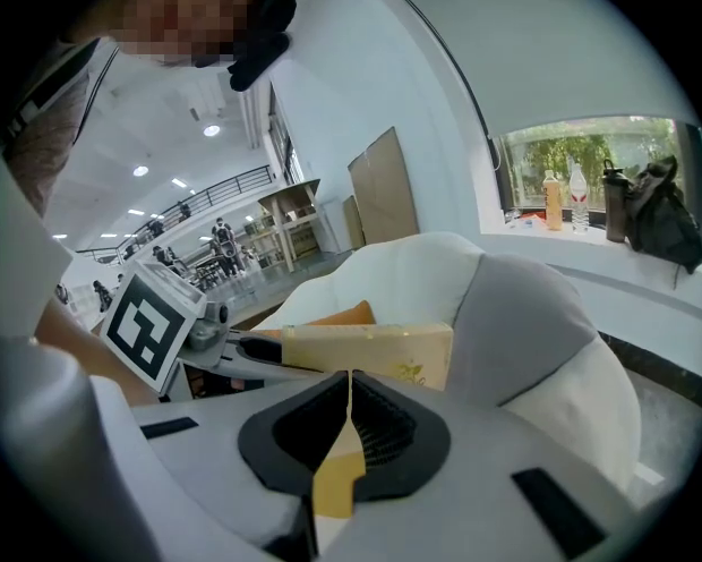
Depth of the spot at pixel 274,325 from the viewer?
58.0 cm
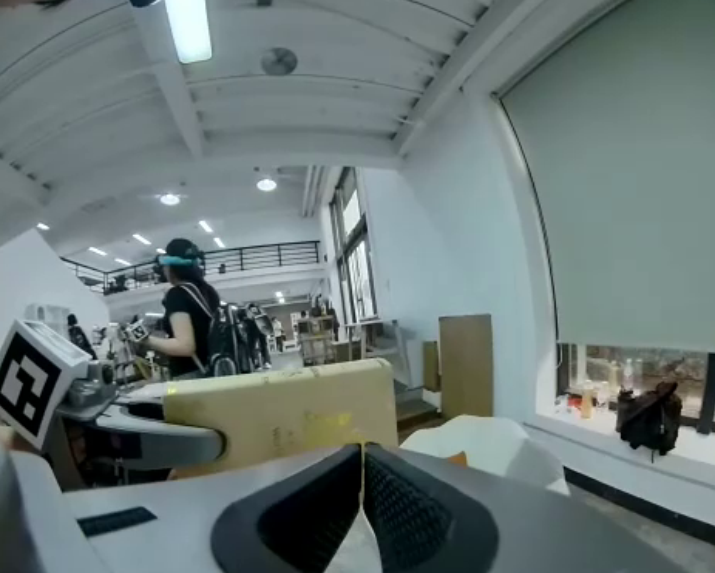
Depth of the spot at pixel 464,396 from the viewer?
167.7 cm
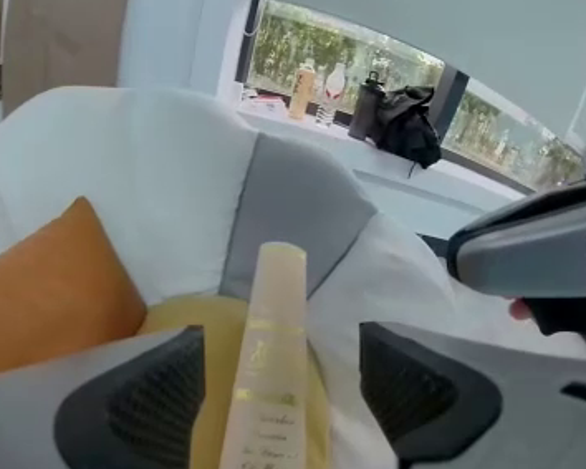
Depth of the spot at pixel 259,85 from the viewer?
97.1 cm
